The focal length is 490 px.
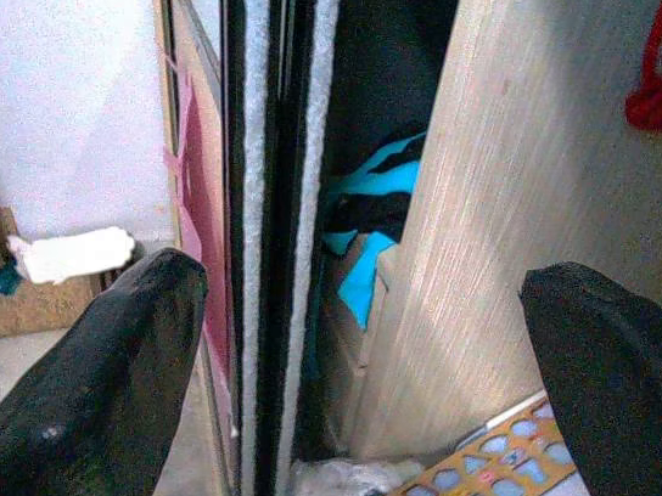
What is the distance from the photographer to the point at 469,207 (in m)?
0.387

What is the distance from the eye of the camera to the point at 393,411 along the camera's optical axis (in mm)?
534

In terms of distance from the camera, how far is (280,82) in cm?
26.9

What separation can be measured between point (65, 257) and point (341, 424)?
0.776 m

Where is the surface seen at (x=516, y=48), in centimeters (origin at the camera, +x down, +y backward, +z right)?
(-12.8, -31.8, 11.9)

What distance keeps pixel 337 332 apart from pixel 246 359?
18.3cm

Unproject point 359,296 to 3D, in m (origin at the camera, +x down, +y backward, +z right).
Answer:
(0.048, -0.490, 0.028)

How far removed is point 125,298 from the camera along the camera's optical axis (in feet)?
0.237

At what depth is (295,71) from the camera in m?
0.266

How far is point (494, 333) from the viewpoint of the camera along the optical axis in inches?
19.73

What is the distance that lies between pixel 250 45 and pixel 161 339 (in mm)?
217

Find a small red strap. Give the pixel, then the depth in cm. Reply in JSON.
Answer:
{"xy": [654, 108], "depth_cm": 36.0}

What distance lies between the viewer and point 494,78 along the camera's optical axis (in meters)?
0.327

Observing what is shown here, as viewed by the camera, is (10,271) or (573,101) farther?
(10,271)

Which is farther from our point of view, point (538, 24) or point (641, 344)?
point (538, 24)

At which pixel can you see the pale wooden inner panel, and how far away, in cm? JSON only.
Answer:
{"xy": [510, 210], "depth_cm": 40.2}

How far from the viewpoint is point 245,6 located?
24.5 cm

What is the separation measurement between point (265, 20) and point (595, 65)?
23.3 centimetres

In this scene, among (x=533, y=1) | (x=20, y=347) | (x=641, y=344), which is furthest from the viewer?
(x=20, y=347)
